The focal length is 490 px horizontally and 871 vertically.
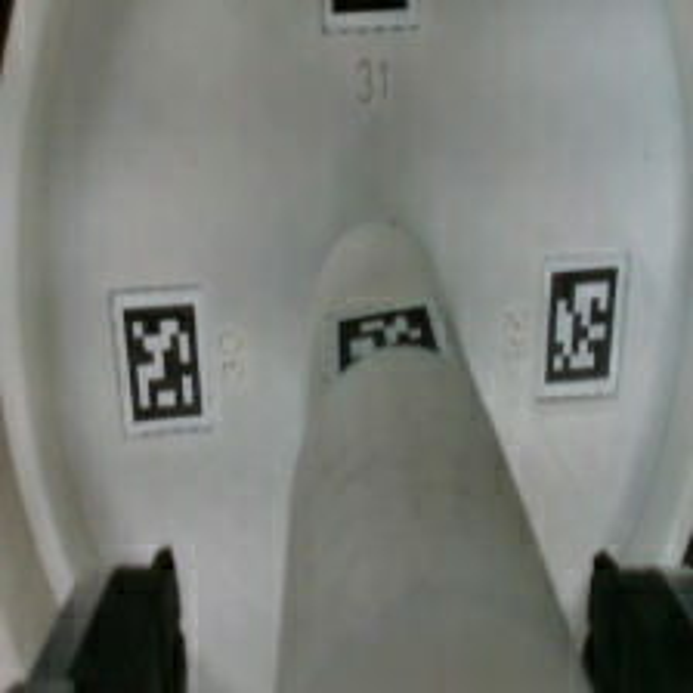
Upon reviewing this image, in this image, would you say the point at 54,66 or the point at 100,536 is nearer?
the point at 54,66

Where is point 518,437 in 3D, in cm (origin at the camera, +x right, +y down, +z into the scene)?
(5.3, 1.7, 15.5)

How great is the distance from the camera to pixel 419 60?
0.434 ft

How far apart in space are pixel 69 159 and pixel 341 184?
0.073 m

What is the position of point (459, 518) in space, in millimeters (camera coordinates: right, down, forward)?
(14, 13, 62)

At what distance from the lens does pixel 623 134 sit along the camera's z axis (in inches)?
5.43

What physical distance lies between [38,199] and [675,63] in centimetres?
17.2

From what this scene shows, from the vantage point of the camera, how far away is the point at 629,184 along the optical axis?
0.141m

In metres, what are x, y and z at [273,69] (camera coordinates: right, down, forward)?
(-0.021, -0.041, 0.131)

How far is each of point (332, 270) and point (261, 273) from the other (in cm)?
2.1

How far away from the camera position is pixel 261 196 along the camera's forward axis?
0.450 feet

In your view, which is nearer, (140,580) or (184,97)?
(140,580)

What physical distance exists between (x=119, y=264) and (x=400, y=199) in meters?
0.080

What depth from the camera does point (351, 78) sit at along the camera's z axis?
0.132 metres

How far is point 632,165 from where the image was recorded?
0.140 metres

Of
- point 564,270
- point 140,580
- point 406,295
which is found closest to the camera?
point 140,580

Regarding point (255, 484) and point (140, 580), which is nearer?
point (140, 580)

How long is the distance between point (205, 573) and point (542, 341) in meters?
0.114

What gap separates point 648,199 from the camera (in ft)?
0.464

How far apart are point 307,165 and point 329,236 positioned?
1.3cm

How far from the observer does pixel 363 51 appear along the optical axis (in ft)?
0.430

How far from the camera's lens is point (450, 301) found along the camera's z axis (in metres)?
0.146

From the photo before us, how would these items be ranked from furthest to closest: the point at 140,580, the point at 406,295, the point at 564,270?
the point at 564,270 → the point at 406,295 → the point at 140,580
